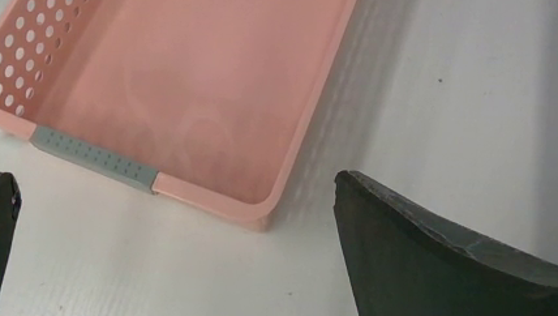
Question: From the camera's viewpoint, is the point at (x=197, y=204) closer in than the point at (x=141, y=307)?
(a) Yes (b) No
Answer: (a) Yes

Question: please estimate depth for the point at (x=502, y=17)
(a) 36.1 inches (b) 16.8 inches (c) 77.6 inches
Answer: (b) 16.8 inches

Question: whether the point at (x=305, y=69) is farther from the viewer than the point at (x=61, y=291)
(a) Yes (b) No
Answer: (a) Yes

